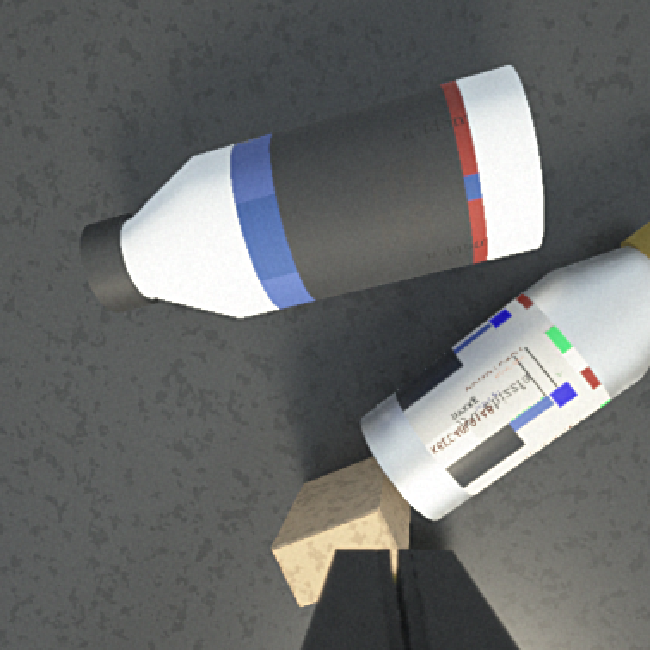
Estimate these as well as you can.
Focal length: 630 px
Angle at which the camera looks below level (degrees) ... 80 deg
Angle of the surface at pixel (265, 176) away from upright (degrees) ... 65 deg
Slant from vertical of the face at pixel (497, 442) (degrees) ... 72 deg
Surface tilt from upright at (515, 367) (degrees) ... 66 deg
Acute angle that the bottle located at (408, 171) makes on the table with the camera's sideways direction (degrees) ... 13 deg
